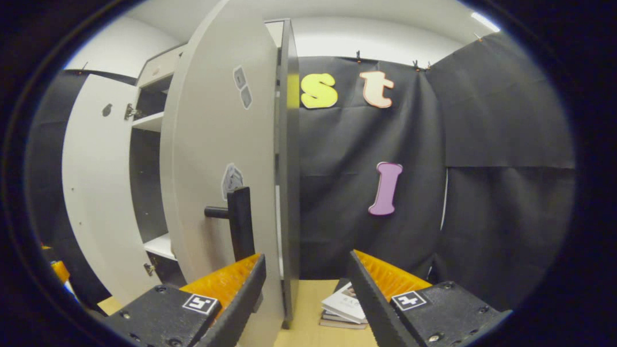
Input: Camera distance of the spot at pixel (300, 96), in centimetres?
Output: 86.6
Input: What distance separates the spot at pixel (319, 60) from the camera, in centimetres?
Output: 86.7
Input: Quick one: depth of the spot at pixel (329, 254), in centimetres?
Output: 86.1
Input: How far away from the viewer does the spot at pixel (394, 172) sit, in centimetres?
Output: 82.0
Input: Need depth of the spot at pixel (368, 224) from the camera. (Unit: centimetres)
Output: 84.2
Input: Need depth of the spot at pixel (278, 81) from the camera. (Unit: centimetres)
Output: 33.4
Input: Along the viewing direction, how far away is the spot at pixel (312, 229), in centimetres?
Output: 87.1
